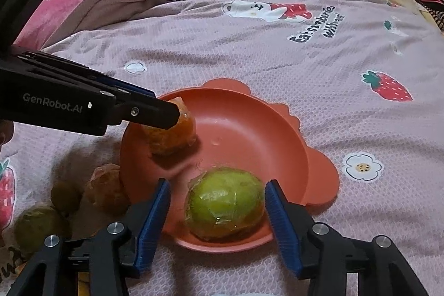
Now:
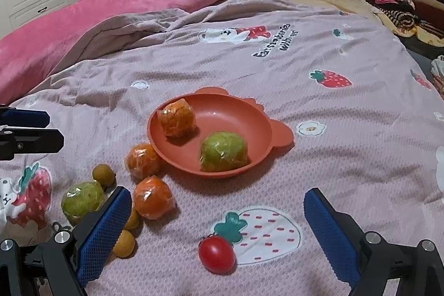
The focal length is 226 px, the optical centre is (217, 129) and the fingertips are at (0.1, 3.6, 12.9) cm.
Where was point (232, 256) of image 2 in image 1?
out of view
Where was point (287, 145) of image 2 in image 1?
[327, 202]
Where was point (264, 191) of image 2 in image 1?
[277, 273]
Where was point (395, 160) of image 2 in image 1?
out of view
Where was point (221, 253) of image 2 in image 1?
out of view
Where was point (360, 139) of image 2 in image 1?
[424, 194]
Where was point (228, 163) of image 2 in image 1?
[228, 230]
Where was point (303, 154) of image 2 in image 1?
[348, 215]
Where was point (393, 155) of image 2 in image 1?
out of view
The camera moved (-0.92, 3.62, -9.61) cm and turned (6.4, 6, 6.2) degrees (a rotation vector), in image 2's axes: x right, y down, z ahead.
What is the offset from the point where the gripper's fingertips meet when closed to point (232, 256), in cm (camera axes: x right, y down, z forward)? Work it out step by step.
Match in image 1: out of view, so can't triangulate
Depth by eye ≈ 15.6 cm
Right of the camera ≈ 1.2 cm
Down from the camera ≈ 10.0 cm
From the fingertips = (right, down, depth) - fingertips = (1.2, 10.0, 15.6) - (0.1, 3.6, 12.9) = (1.1, 6.4, 2.7) cm
Between the fingers? no
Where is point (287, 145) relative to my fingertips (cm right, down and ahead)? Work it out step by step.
Match in image 1: (327, 202)
Lens distortion: large, but it mostly cancels out here
Without the rotation = (327, 202) rotated by (-6.4, -6, -6.2) degrees = (311, 216)
Disparity in y = 216 - 145 = 71 px
Pixels from centre = 216 - 129 = 87 px
Depth = (focal length · move down - pixels from centre · move ahead) / disparity = (226 · 3.62 - 87 · (-9.61)) / 71 = (818.12 - (-836.07)) / 71 = 1654.19 / 71 = 23.3 cm
Right of the camera ≈ 7.5 cm
Down from the camera ≈ 1.8 cm
From the fingertips = (right, down, depth) - fingertips = (7.5, 1.8, 23.3) - (0.1, 3.6, 12.9) = (7.4, -1.8, 10.4) cm
Between the fingers? no
